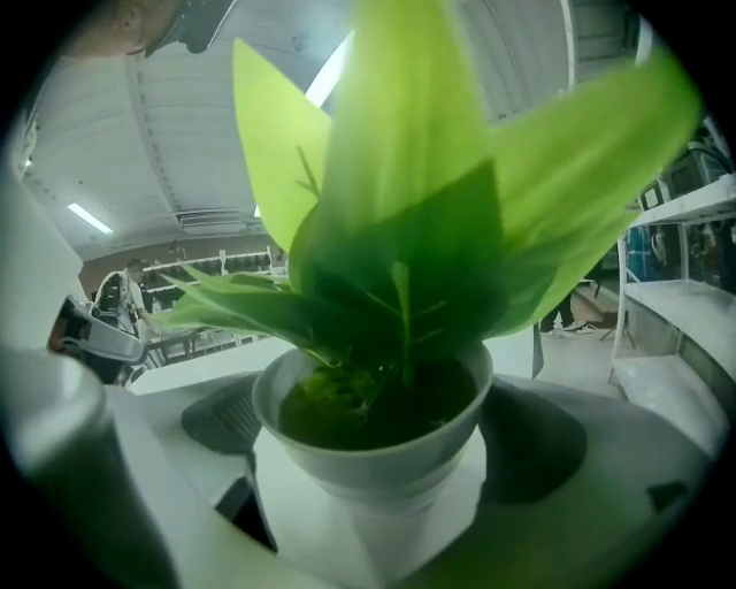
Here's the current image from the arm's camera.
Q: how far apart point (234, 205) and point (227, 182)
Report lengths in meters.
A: Approx. 0.75 m.
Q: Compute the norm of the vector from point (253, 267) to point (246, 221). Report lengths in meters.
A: Approx. 1.06 m.
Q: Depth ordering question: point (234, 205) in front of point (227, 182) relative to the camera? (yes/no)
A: No.
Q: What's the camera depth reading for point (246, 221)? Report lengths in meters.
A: Approx. 3.21 m.
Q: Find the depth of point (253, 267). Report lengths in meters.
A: Approx. 3.29 m.
